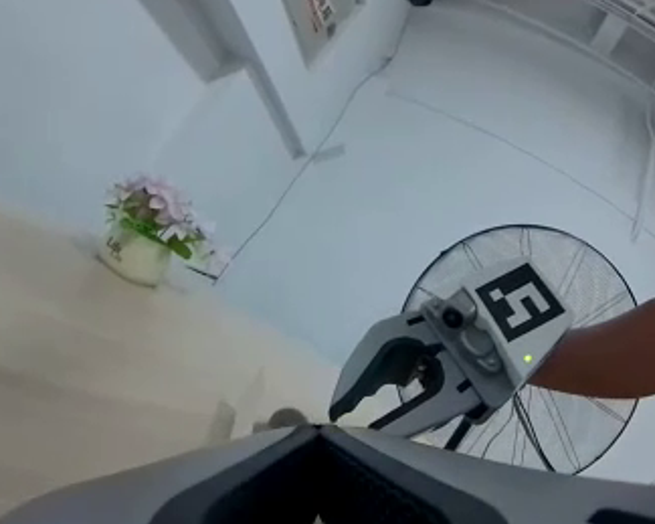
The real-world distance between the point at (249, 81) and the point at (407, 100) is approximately 0.98 metres.
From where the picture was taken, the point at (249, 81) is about 1.06 metres away.
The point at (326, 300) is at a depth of 1.54 metres.
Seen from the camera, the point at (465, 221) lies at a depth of 1.49 metres.
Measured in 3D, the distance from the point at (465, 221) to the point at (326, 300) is 0.83 metres.
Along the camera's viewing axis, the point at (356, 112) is 1.66 metres out.
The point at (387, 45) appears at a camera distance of 1.64 metres.
